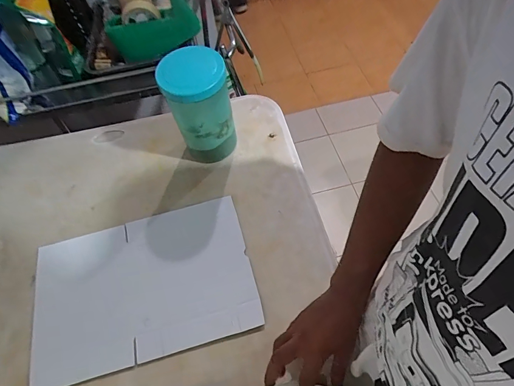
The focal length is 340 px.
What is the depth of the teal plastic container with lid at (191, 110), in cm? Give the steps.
Opposite edges: (178, 49), (228, 156)
Actual size ≈ 21.5 cm
Size in the image = √((228 - 178)² + (156 - 49)²) = 118 px
Depth = focal length · actual size / size in the image = 340 · 21.5 / 118 = 61.9 cm
